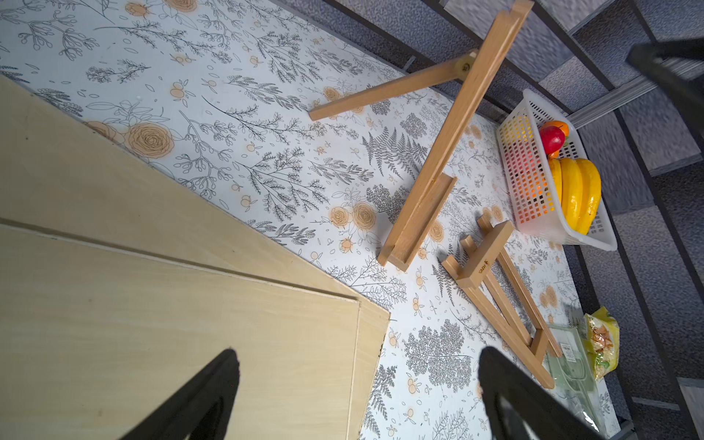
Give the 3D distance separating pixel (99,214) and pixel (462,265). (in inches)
Pixel (99,214) and pixel (462,265) sit about 19.0in from each other.
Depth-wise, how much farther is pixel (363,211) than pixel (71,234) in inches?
The extra depth of pixel (363,211) over pixel (71,234) is 6.6in.
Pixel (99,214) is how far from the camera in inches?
The depth of pixel (99,214) is 8.4in.
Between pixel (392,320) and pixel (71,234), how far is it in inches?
The direct distance between pixel (71,234) and pixel (392,320) works out to 13.2in.
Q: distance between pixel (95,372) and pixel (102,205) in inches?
The Euclidean distance from pixel (95,372) to pixel (102,205) measures 4.9in.
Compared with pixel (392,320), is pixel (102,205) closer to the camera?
Yep.
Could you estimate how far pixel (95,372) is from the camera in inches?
The camera's distance to pixel (95,372) comes out to 7.2in.
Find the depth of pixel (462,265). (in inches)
Seen from the camera, pixel (462,265) lies at a depth of 17.5in.
